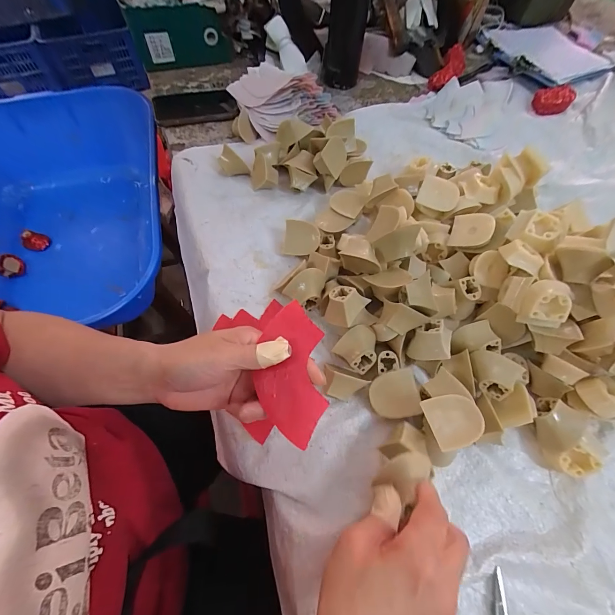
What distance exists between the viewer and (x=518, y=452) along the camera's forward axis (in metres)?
0.309

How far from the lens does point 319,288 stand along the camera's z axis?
1.167ft

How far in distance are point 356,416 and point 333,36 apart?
758mm

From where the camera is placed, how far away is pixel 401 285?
0.307 meters

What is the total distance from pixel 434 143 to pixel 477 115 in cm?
12.2

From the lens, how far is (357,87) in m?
0.617

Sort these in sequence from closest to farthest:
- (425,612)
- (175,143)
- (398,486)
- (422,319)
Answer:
(425,612) < (398,486) < (422,319) < (175,143)

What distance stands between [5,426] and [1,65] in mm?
2055

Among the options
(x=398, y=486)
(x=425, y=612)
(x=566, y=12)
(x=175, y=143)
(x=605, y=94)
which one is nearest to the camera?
(x=425, y=612)

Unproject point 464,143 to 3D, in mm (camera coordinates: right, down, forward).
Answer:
(267, -280, 525)

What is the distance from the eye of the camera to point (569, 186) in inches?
19.13

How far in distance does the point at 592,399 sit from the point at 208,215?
1.576 ft

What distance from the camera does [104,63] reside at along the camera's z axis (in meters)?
1.429

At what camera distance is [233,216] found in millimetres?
432

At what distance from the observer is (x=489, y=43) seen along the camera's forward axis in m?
0.702

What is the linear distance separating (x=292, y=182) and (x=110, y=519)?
0.420m

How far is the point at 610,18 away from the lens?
0.821 metres

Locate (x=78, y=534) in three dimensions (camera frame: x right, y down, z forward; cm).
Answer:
(-14.5, 14.4, 19.6)

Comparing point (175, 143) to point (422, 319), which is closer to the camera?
point (422, 319)

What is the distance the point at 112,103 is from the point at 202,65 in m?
0.265

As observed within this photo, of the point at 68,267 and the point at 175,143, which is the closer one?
the point at 175,143

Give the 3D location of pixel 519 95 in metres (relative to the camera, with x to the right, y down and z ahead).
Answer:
(0.417, -0.417, 0.607)
